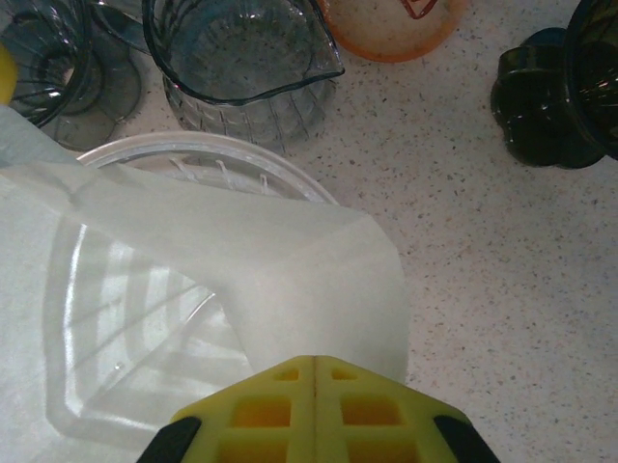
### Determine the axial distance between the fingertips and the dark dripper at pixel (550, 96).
Looks like 197 mm.

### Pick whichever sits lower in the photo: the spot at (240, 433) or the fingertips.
The spot at (240, 433) is lower in the photo.

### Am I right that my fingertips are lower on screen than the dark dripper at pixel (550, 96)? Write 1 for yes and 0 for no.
1.

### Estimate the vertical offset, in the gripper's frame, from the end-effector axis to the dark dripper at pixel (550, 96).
The gripper's vertical error to the dark dripper at pixel (550, 96), expressed in its own frame, is 45 mm up.

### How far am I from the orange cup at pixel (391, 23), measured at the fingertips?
The orange cup at pixel (391, 23) is 251 mm away.

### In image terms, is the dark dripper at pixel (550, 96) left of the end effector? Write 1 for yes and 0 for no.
0

